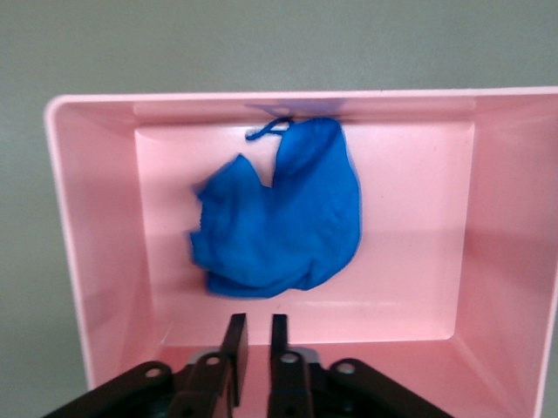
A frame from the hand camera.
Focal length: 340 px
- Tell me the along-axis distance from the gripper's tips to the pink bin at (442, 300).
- roughly 0.161 m
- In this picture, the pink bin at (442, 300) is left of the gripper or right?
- right
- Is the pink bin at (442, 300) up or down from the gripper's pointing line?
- down
